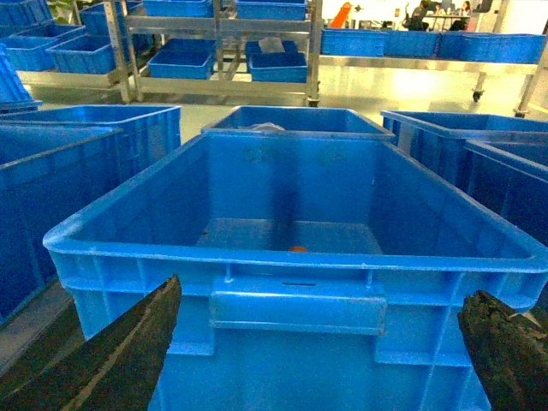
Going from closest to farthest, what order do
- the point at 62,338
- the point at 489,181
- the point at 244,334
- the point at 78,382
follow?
the point at 78,382
the point at 244,334
the point at 62,338
the point at 489,181

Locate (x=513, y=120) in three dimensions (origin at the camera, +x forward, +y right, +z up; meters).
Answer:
(0.940, 0.642, 0.252)

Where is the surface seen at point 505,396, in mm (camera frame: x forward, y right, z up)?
(81, 54, -44)

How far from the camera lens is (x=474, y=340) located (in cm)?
9.4

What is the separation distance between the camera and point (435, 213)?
1.187 feet

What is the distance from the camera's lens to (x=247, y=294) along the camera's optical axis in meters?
0.196

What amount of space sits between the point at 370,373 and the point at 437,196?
0.674 feet

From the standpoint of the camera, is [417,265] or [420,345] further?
[420,345]

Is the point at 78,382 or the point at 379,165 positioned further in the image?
the point at 379,165

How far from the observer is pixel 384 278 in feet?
0.665

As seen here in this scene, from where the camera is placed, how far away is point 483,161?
56.5cm

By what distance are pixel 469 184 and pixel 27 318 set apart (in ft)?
2.179

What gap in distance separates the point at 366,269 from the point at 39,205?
406mm

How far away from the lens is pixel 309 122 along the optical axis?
3.415 ft

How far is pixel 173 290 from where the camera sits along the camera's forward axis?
98 mm

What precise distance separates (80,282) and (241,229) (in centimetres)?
39.9

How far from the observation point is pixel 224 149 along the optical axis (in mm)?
596

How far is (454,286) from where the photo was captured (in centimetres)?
20.2

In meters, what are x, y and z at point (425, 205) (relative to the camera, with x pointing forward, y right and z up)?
(0.388, 0.165, 0.007)

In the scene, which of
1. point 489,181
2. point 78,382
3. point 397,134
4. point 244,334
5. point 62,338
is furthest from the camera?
point 397,134

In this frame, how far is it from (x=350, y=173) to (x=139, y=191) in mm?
387

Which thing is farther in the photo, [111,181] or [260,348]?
[111,181]

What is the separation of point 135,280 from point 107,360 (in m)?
0.152
